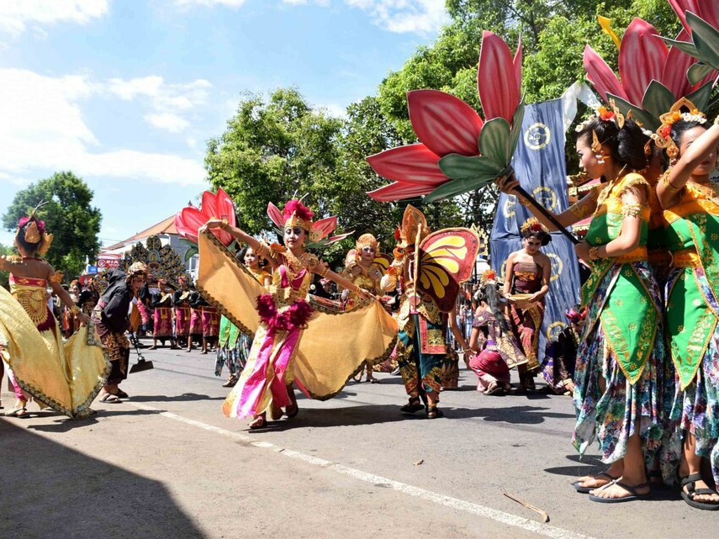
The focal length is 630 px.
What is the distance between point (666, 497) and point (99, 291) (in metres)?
19.4

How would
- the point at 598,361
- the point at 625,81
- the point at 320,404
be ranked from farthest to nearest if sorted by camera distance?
the point at 320,404 > the point at 625,81 > the point at 598,361

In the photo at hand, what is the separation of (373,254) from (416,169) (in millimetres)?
4312

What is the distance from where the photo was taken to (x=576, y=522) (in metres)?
3.08

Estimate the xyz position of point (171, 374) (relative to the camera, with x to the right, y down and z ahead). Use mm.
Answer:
(-3358, 1874, 11138)

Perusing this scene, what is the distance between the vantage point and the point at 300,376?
20.3 ft

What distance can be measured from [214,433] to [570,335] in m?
4.71

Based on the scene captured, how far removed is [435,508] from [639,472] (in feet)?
3.87

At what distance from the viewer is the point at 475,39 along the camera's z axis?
2140 centimetres

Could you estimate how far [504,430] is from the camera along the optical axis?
18.2 feet

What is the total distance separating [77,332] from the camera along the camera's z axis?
22.8ft

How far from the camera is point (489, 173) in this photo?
3.69 metres

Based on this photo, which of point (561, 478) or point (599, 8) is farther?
point (599, 8)

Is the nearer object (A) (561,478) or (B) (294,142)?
(A) (561,478)

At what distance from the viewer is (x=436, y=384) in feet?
20.7

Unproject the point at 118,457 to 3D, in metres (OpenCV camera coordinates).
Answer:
(-1.77, 1.38, 4.59)

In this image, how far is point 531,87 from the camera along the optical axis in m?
16.7

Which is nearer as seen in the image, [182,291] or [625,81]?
[625,81]

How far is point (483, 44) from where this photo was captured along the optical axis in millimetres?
3472

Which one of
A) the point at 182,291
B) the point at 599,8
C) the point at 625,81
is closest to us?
the point at 625,81

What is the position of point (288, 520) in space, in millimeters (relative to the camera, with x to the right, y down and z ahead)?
(-359, 1261, 3140)

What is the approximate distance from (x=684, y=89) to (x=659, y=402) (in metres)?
2.09

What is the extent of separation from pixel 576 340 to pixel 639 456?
469 cm
